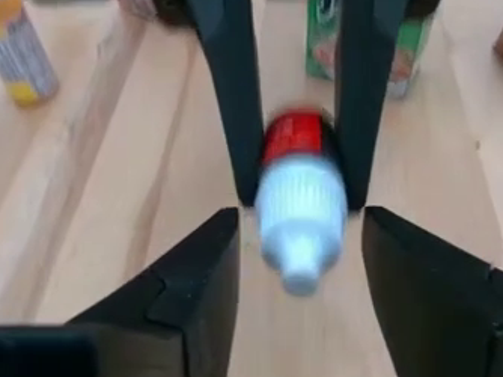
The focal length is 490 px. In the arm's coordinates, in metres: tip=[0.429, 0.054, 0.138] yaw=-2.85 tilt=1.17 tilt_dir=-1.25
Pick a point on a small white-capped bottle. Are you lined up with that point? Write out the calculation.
Small white-capped bottle: pixel (301, 195)
Going straight down, the gripper lands at: (299, 227)
Offset right in the image ≈ 0.001 m
Offset up in the image ≈ -0.008 m, after correcting for the viewing angle (in raw pixels, the point is above the landing spot)
Image right, in the arm's axes = (cos(yaw), sin(yaw)) = (cos(-2.85), sin(-2.85)) = (-0.958, -0.287)
Image up, in the arm's axes = (-sin(yaw), cos(yaw)) = (0.287, -0.958)
Move = offset right * image right + offset up * image up = 0.001 * (-0.958, -0.287) + (-0.008) * (0.287, -0.958) = (-0.003, 0.007) m
Target = tip + move = (0.429, 0.054) + (-0.003, 0.007) = (0.426, 0.061) m
Length of the move = sqrt((-0.003)^2 + 0.007^2) = 0.008 m
Lined up (within 0.02 m)? 0.008 < 0.02, so yes
